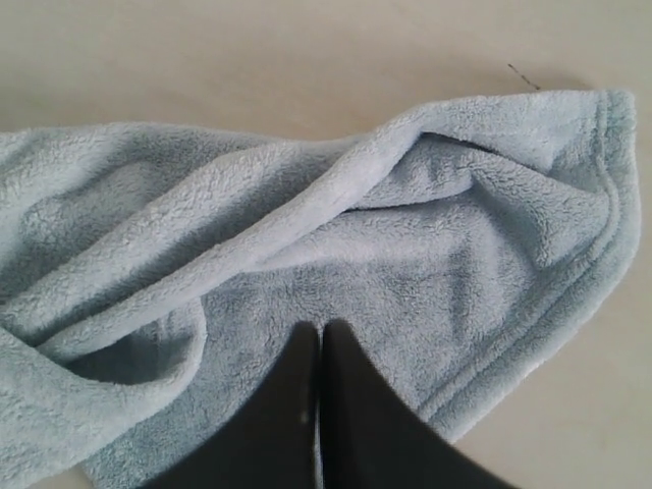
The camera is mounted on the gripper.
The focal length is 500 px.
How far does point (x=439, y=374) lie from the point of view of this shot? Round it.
Close to 25 centimetres.
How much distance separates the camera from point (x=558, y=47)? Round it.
Somewhere near 30 centimetres.
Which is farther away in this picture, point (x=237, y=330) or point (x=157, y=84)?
Point (x=157, y=84) is the farther one.
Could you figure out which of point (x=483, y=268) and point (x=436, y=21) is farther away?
point (x=436, y=21)
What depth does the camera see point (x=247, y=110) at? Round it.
Looks like 30 centimetres.
